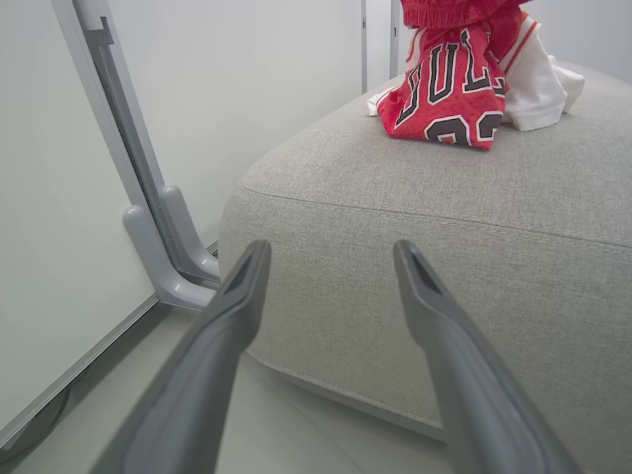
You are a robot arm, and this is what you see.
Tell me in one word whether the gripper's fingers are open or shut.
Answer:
Open
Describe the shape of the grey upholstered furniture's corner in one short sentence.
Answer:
The corner is broad and smoothly rounded.
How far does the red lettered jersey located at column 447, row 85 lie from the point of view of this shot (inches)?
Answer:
10.7
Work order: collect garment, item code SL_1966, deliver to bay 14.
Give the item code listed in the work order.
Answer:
Item code SL_1966
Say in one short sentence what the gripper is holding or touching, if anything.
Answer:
The gripper isn't holding anything; its fingers are apart and empty.
